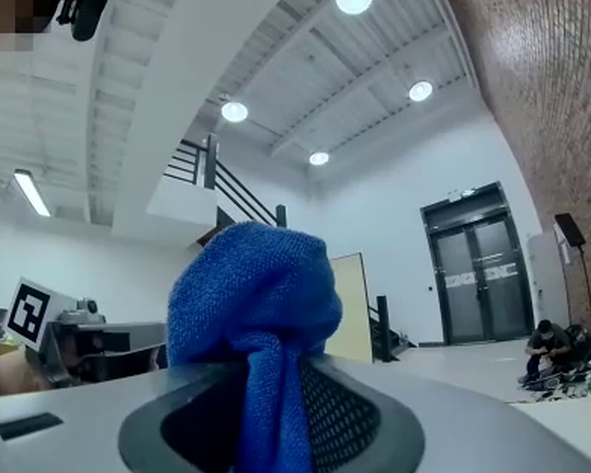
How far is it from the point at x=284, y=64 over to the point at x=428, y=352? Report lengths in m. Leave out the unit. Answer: 6.64
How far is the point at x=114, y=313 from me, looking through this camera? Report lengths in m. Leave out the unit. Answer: 3.02
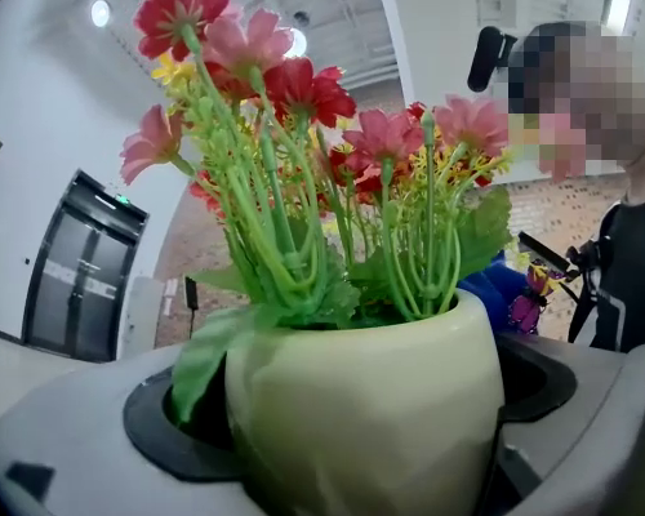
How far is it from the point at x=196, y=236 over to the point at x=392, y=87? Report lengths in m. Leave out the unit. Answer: 4.39
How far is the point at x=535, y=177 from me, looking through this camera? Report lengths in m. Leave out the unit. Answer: 1.08
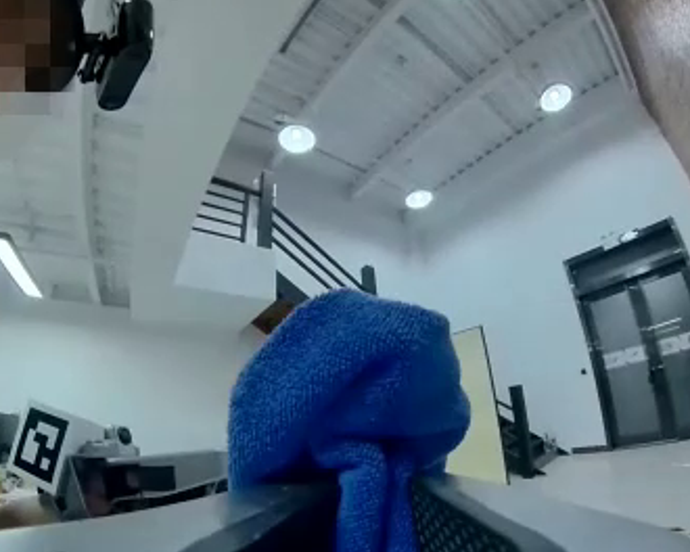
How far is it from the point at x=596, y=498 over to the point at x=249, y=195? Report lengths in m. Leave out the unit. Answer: 5.10
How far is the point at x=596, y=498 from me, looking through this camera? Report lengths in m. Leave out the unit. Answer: 2.01
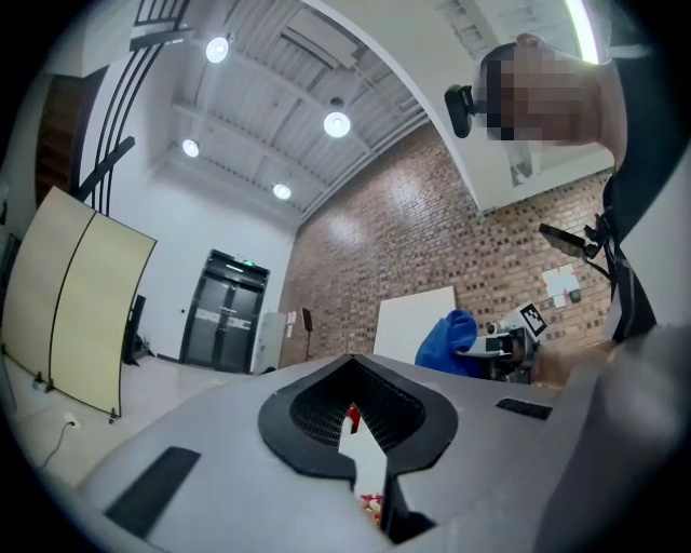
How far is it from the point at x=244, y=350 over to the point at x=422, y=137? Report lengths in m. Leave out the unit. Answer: 6.76
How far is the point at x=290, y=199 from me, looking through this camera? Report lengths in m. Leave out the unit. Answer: 5.61
